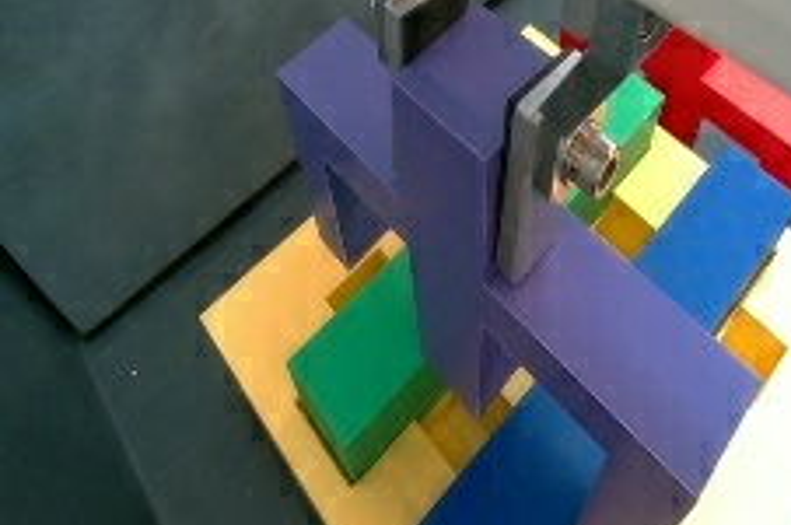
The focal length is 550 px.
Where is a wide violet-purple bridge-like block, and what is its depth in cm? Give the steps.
Pixel: (414, 152)
Opposite edges: (333, 30), (708, 469)
Size in the image = sqrt((708 - 333)^2 + (469 - 30)^2) = 577 px
Actual size: about 15.4 cm
Depth = focal length * actual size / size in the image = 550 * 15.4 / 577 = 14.7 cm
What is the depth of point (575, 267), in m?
0.146
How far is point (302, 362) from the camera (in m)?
0.211
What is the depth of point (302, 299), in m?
0.258
